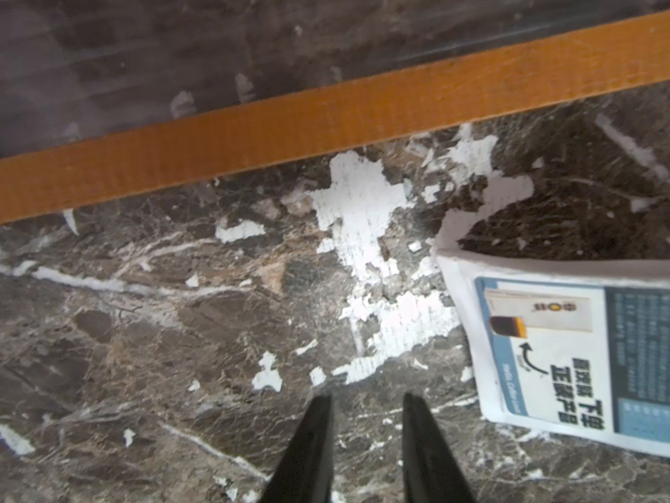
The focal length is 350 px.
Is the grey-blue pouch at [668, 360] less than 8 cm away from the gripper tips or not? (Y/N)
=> N
